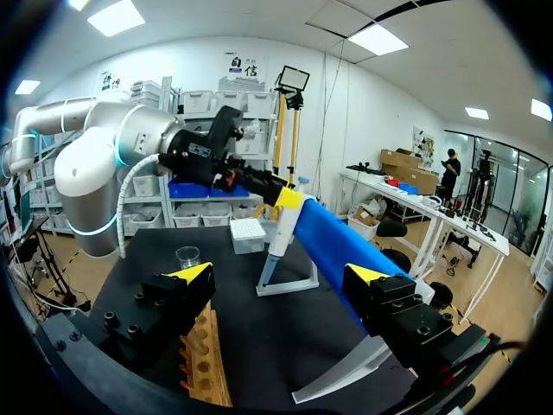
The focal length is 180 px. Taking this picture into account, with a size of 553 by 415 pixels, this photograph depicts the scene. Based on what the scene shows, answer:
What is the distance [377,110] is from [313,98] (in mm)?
1332

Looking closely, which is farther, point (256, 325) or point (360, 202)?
point (360, 202)

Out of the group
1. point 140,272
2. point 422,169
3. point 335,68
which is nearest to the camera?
point 140,272

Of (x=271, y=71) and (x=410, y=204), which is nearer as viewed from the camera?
(x=410, y=204)

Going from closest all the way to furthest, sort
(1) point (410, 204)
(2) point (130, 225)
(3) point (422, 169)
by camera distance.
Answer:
(1) point (410, 204) < (2) point (130, 225) < (3) point (422, 169)

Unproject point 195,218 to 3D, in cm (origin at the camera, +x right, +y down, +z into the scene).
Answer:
(-90.1, 17.1, 179.1)

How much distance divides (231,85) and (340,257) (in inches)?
93.73

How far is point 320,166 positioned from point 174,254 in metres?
2.38

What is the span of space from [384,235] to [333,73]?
2406 millimetres

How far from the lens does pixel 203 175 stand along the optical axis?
0.721 ft

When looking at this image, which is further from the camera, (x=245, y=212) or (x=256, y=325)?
(x=245, y=212)

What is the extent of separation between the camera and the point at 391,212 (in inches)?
108.30

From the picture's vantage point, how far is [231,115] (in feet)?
0.69

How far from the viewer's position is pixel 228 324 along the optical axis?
317 mm

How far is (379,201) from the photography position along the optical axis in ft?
9.11

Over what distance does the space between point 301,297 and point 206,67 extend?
255.3cm

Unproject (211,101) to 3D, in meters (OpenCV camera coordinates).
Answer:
(-0.745, -1.084, 1.650)

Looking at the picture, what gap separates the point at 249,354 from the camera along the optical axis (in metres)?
0.25

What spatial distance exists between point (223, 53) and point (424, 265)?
3.33m

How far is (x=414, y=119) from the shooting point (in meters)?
2.97

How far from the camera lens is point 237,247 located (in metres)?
0.56

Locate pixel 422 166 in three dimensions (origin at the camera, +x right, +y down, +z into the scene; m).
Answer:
(3.446, -0.869, 3.388)

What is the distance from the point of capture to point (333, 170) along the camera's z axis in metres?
2.74
